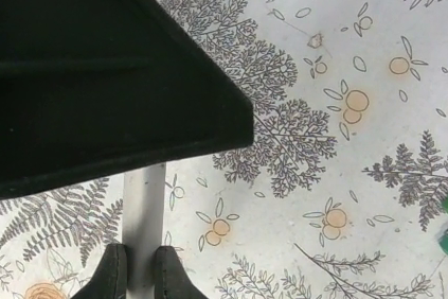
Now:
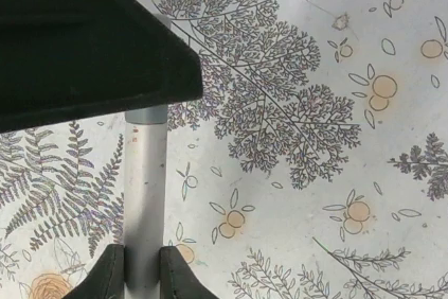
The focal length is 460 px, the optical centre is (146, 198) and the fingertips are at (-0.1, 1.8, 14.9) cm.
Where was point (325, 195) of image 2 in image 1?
[305, 203]
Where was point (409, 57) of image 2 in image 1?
[379, 74]
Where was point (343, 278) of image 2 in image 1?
[323, 281]
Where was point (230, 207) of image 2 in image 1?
[215, 216]
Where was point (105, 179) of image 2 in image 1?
[95, 191]
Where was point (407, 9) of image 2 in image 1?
[375, 28]
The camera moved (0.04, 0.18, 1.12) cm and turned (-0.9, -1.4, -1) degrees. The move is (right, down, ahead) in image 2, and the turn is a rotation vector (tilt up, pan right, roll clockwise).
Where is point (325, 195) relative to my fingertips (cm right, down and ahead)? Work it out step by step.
In image 1: (305, 203)
Lens distortion: small
Without the rotation = (305, 203) rotated by (0.9, 1.4, 1) degrees = (318, 199)
Shift in x = 318 - 325 = -7 px, too small to triangulate
Depth: about 22.9 cm
Right of the camera = (x - centre x) * depth / focal length = (325 - 146) * 22.9 / 460 = 8.9 cm
Down from the camera = (y - centre y) * depth / focal length = (195 - 198) * 22.9 / 460 = -0.1 cm
Offset = (right, down, depth) - fingertips = (8.9, -0.1, 22.9) - (-0.1, 1.8, 14.9) = (9.0, -1.9, 8.0) cm
Between the fingers? no
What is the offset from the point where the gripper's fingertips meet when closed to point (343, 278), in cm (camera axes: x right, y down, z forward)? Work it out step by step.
In image 1: (323, 281)
Lens distortion: small
Without the rotation = (323, 281) rotated by (0.9, 1.4, 1) degrees = (334, 278)
Shift in x = 334 - 343 = -9 px, too small to triangulate
Depth: about 22.9 cm
Right of the camera = (x - centre x) * depth / focal length = (343 - 146) * 22.9 / 460 = 9.8 cm
Down from the camera = (y - centre y) * depth / focal length = (278 - 198) * 22.9 / 460 = 4.0 cm
Offset = (right, down, depth) - fingertips = (9.8, 4.0, 22.9) - (-0.1, 1.8, 14.9) = (9.9, 2.2, 8.0) cm
Between the fingers? no
